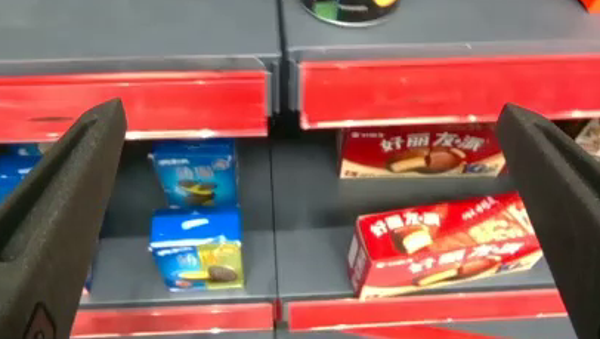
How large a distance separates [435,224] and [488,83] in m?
0.302

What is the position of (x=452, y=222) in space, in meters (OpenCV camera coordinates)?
(0.182, 0.063, 0.595)

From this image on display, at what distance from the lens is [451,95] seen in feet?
1.055

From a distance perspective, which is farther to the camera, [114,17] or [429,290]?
[429,290]

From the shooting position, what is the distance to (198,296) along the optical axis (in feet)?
2.053

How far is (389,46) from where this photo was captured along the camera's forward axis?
29.9cm

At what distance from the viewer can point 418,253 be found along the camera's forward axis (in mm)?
571

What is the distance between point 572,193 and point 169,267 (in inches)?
20.77

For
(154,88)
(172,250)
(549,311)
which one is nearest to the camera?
(154,88)

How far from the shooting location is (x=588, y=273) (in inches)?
3.56

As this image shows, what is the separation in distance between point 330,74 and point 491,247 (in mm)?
390

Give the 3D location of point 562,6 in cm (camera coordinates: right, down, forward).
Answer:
(17.7, -11.0, 32.4)

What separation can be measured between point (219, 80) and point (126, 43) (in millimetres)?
61

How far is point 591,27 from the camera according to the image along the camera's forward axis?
31.3 centimetres

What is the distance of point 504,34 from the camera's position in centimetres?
30.8

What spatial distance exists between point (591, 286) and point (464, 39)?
244mm

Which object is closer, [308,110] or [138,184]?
[308,110]

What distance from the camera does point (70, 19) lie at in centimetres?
29.1

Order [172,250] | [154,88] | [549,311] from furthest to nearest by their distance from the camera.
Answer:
[549,311] > [172,250] > [154,88]

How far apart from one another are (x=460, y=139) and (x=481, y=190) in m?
0.107

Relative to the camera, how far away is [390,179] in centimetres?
75.0

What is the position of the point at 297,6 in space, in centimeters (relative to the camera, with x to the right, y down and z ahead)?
(-0.2, -10.7, 31.0)

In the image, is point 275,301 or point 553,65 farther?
point 275,301
